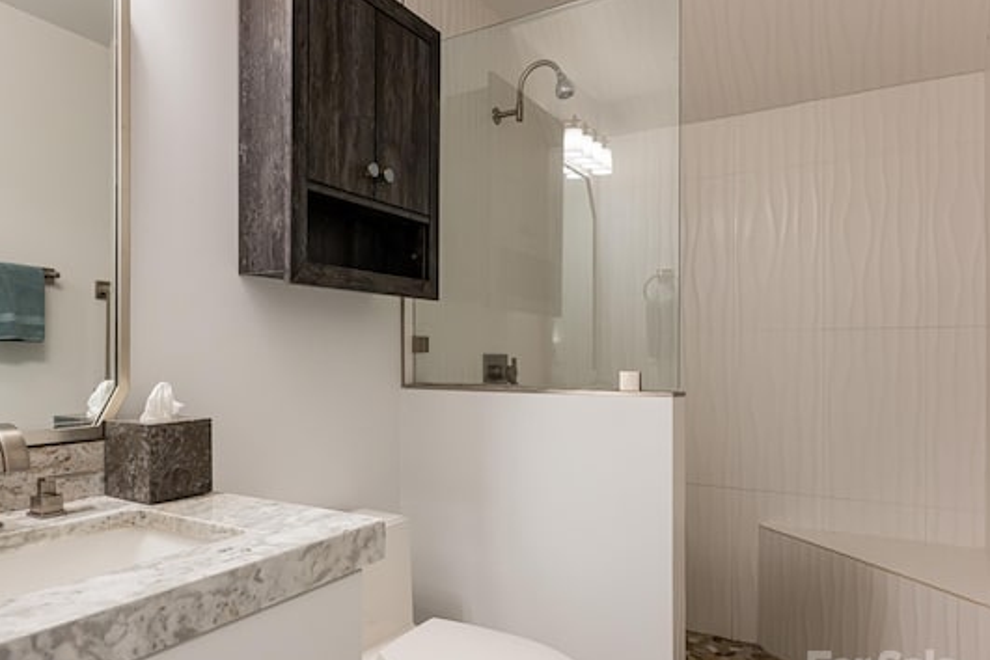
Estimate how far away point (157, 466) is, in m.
1.291
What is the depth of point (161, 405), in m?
1.345
